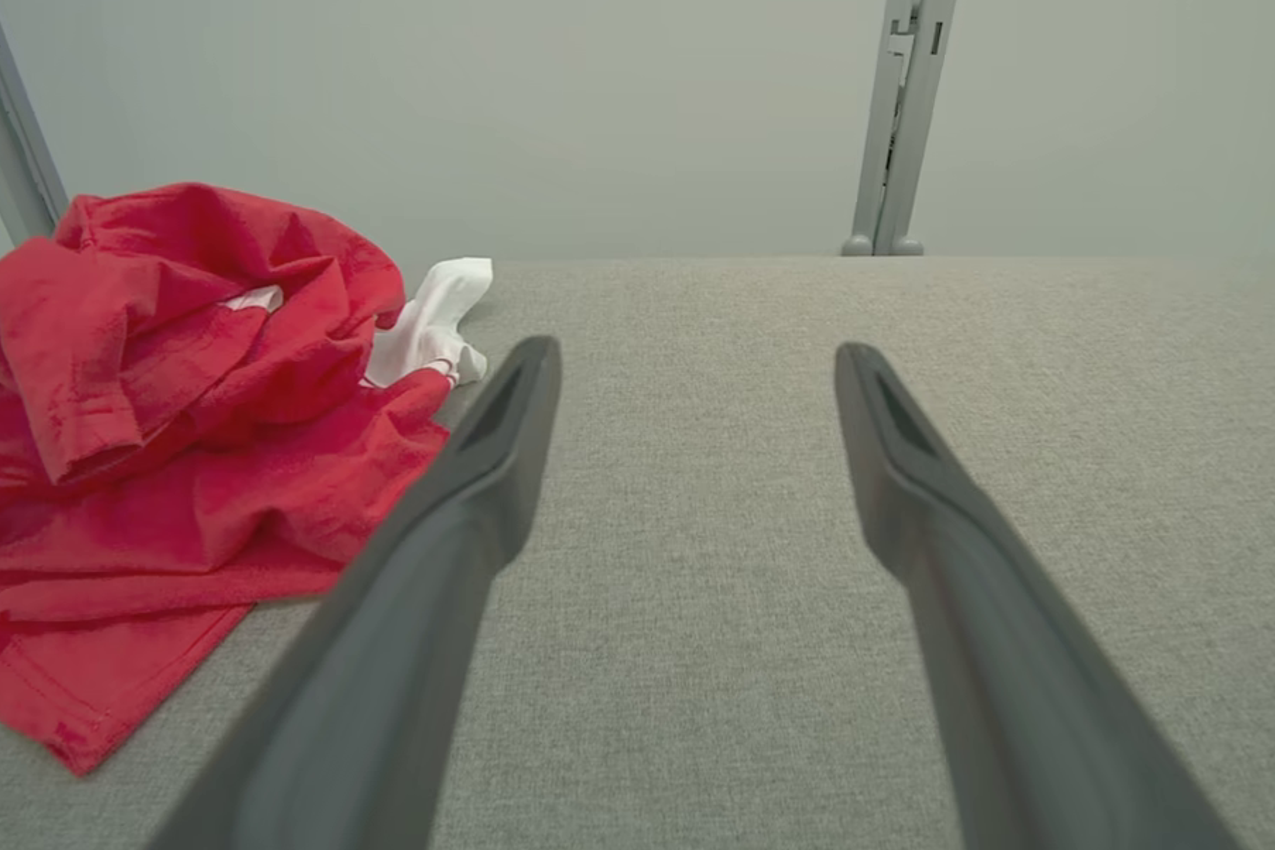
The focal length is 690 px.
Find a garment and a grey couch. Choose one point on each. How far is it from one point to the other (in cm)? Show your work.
Garment: pixel (120, 492), depth ≈ 25.9 cm
Grey couch: pixel (1270, 438), depth ≈ 33.7 cm
Offset across the image ≈ 51.4 cm
Depth offset = 33.7 − 25.9 = 7.8 cm
Straight-line distance = √(offset across the image² + depth offset²) = √(51.4² + 7.8²) = 52.0 cm
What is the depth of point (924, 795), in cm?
20.7
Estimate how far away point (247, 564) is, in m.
0.251
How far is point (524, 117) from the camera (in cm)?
79.8
